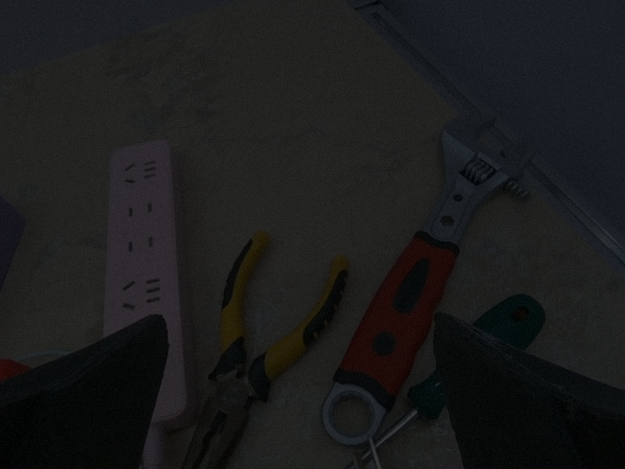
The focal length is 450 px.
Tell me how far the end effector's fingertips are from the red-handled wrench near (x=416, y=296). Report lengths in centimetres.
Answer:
12.1 centimetres.
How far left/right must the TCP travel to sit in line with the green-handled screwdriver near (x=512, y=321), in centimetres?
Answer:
10.8 centimetres to the right.
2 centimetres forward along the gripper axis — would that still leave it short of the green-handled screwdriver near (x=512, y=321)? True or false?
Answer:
True.
